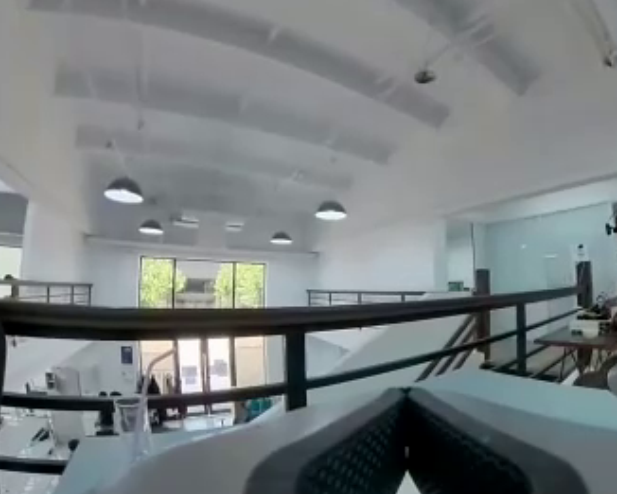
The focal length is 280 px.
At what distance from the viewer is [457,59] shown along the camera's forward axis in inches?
95.61

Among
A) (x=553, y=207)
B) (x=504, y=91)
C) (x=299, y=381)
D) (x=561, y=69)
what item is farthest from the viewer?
(x=553, y=207)

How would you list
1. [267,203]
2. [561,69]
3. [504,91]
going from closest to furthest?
[561,69]
[504,91]
[267,203]

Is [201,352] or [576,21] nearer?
[576,21]

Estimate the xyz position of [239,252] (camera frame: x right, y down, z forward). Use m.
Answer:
(-1.540, 0.125, 6.588)

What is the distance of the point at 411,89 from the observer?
3.415m

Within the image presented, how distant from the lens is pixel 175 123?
4478mm

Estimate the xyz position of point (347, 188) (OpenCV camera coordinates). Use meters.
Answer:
(0.826, -1.314, 6.289)

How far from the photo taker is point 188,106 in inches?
162.02

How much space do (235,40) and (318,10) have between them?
1.006 m

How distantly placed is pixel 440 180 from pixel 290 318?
12.982 feet

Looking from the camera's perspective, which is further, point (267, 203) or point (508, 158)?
point (267, 203)

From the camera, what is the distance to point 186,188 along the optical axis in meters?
5.989

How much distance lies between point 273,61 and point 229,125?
1.457 meters

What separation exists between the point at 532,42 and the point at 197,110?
448.4cm

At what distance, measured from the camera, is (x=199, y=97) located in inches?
163.17

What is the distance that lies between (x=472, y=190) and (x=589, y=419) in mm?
3682

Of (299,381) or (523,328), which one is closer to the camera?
(299,381)

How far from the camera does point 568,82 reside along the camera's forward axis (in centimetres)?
210.8

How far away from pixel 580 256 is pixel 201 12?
4.827 metres

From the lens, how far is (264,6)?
2.549m

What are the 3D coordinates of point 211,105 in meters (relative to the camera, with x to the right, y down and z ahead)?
(-1.555, -2.099, 4.205)

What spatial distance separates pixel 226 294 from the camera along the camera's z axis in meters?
6.459
